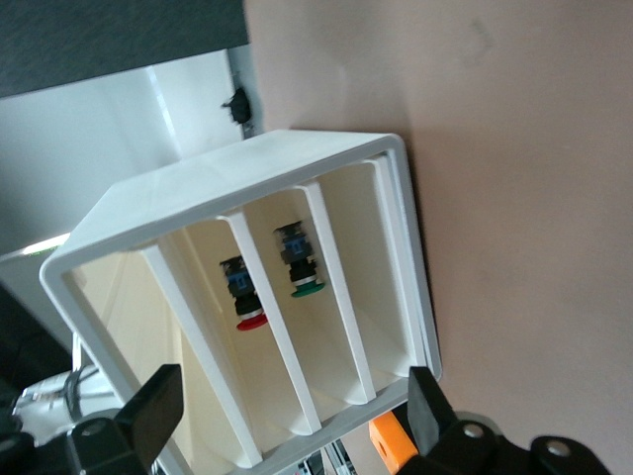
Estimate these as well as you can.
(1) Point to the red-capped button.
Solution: (249, 314)
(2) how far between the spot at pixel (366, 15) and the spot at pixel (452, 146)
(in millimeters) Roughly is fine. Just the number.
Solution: 142
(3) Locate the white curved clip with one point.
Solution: not in this picture
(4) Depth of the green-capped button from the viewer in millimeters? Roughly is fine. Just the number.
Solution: 416
